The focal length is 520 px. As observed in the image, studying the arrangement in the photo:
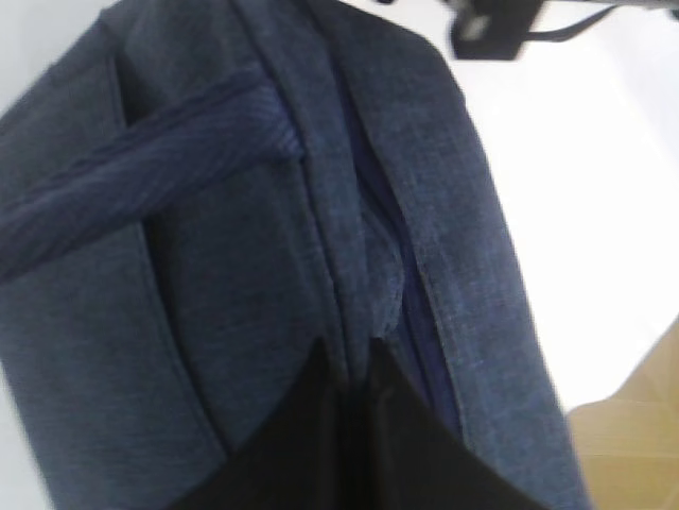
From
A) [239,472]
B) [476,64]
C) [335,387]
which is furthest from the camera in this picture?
[476,64]

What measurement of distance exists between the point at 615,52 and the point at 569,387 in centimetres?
33.2

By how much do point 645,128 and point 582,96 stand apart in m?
0.084

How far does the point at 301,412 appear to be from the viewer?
85mm

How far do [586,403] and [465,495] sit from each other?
0.459 metres

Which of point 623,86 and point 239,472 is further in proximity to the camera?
point 623,86

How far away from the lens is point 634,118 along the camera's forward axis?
52.7cm

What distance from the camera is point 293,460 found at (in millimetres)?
72

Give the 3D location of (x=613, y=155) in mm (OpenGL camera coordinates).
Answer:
(265, 79, -510)

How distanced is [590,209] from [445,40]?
0.206m

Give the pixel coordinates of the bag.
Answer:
(211,267)

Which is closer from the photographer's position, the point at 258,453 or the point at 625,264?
the point at 258,453

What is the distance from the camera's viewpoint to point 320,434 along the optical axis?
79 mm

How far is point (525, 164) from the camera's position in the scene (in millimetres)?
468

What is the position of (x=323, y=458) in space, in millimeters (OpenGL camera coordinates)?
(-2, -31, -73)

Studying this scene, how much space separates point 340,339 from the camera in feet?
0.362

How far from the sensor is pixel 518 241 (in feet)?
1.489

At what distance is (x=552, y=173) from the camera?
47.8 centimetres
